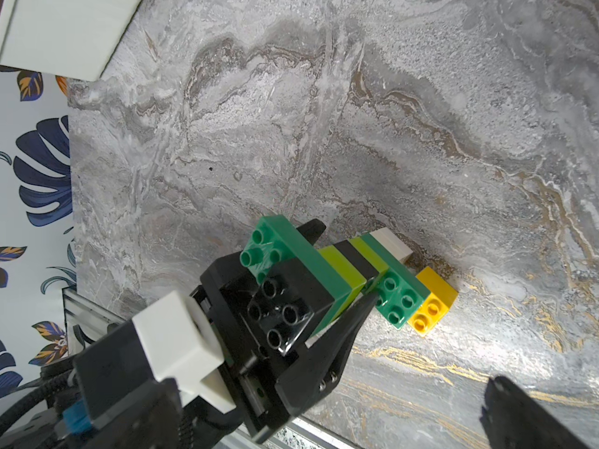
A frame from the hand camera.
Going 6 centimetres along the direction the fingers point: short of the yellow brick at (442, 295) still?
Yes.
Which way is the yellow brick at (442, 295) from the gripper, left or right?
Right.
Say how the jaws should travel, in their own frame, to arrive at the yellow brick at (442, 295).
Right by 7.7 centimetres, down by 6.6 centimetres and forward by 12.4 centimetres.
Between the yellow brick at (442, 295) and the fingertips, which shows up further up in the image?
The yellow brick at (442, 295).
